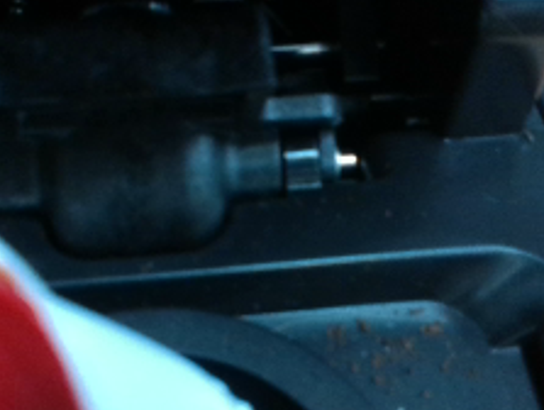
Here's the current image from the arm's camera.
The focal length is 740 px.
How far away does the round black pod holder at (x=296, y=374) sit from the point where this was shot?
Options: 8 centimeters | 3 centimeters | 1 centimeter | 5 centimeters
8 centimeters
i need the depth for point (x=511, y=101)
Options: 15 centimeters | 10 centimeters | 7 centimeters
10 centimeters
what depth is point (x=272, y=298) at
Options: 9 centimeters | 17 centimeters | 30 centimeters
9 centimeters
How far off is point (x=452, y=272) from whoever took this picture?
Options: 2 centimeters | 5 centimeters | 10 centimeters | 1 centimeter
10 centimeters
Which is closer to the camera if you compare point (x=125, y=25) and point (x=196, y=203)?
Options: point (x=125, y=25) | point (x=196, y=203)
point (x=125, y=25)
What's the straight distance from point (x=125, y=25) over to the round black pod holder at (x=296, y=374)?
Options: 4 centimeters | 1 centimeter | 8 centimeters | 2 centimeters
4 centimeters
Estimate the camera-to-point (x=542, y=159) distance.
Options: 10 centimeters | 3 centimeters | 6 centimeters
10 centimeters
